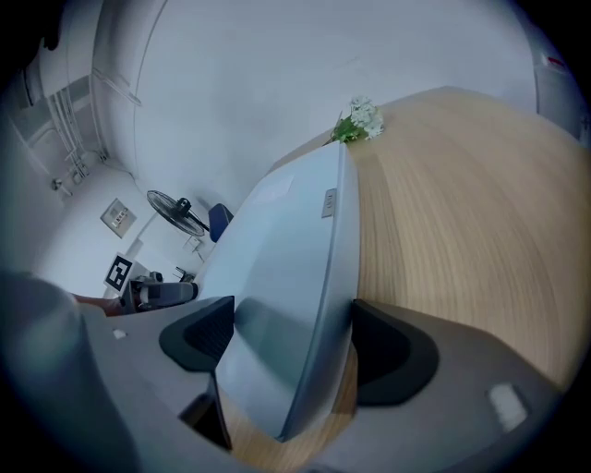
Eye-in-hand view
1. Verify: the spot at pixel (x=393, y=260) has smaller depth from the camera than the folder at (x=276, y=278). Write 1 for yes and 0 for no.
0
